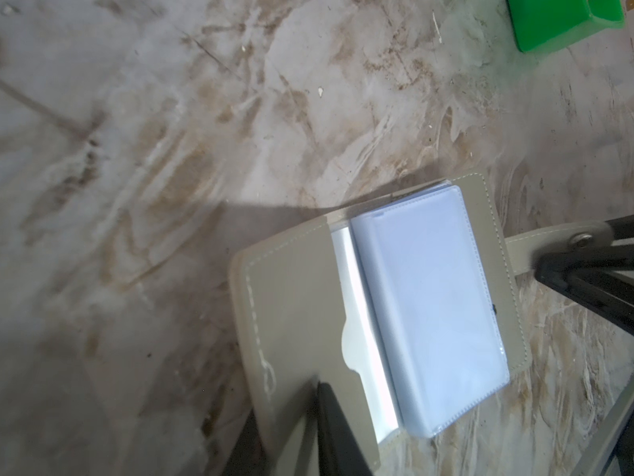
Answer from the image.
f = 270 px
Please tell me the depth of pixel (356, 109) as seen from the camera.
=> 0.136 m
Would you say pixel (17, 451) sits under 0.03 m away from the camera? Write 1 for yes and 0 for no.
=> 0
From the camera's point of view, is pixel (600, 188) more than 0.2 m away? Write 1 for yes and 0 for no.
=> 1
Estimate depth: pixel (587, 184).
=> 0.288 m
Let me check the distance from pixel (356, 109) to pixel (587, 184).
=> 0.287 m
